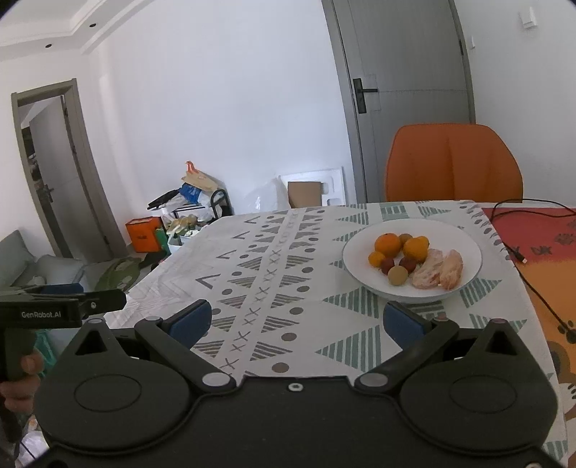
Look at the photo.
Operator: Guess how far the orange chair at column 454, row 162 is from the lens.
Robot: 0.738 m
Operator: I want to know how far the pale round fruit at column 398, row 275 is from the camera.
Robot: 0.339 m
Operator: Can you tell how far the grey door at column 407, row 90 is from the camera?
Robot: 1.399 m
Operator: depth of the patterned tablecloth at column 281, row 274 relative to the white bowl at column 468, row 252, how much more
Robot: 0.105 m
Operator: The spot at pixel column 132, row 144: less than 3.1 m from camera? True or false?
Robot: true
Operator: What is the distance between the camera and the spot at pixel column 382, row 86?
Robot: 1.431 m
